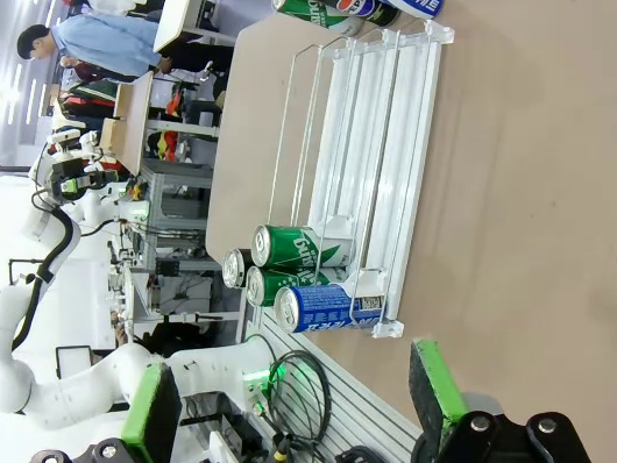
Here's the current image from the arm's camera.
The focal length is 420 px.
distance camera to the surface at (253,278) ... 2 ft.
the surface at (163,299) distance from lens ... 11 ft.
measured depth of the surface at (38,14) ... 15 ft.
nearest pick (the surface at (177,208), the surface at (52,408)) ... The surface at (52,408).
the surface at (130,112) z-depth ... 8 ft.
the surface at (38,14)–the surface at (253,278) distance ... 21 ft.
